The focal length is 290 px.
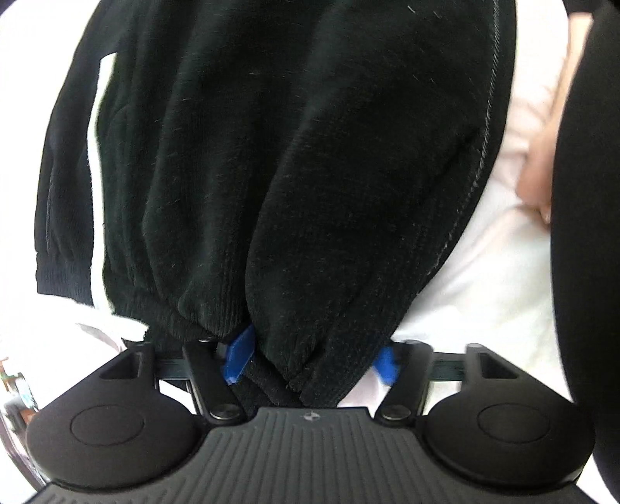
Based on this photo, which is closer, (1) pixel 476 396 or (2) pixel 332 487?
(2) pixel 332 487

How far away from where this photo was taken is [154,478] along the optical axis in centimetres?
3.5

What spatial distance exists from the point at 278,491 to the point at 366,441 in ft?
0.071

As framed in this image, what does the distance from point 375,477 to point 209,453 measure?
0.033m

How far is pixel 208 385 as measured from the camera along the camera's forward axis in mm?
70

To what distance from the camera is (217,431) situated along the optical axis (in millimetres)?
52

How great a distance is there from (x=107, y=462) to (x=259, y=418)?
0.121 feet

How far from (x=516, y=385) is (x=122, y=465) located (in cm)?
9.7

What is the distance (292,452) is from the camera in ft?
0.157

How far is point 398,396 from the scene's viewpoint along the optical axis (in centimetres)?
6.6

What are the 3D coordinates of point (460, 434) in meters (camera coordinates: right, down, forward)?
(0.032, 0.039, 0.048)

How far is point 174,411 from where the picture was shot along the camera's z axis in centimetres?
5.5

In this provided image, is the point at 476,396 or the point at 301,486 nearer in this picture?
the point at 301,486

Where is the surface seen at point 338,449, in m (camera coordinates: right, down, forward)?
(0.005, 0.039, 0.049)

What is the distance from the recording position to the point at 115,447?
39mm

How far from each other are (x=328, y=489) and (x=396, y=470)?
14 mm

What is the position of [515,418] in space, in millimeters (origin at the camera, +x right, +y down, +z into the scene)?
(48, 38, 48)

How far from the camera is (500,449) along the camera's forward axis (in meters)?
0.040

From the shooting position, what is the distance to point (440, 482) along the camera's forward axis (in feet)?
0.121
